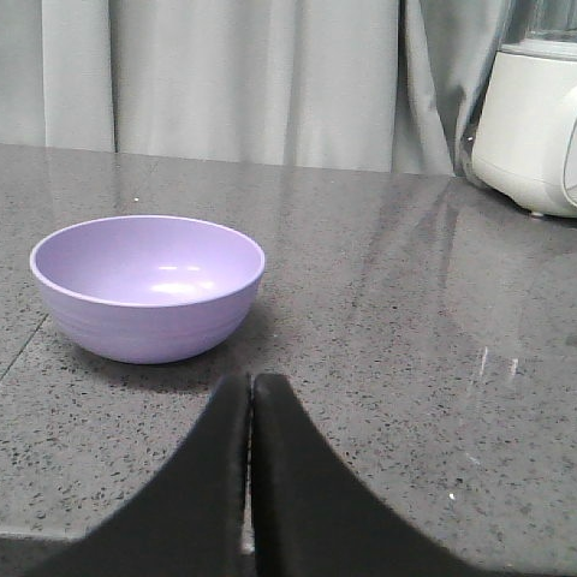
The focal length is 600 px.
In the real world, how wide is the bowl (cm)? Round it. Answer: 11 centimeters
Where along the depth axis is the bowl, counting from the camera (cm)? Round it. Answer: 39 centimeters
The bowl @ 141,289 to the white kitchen appliance @ 558,131, how far (cm)? Round it. Answer: 46 centimeters
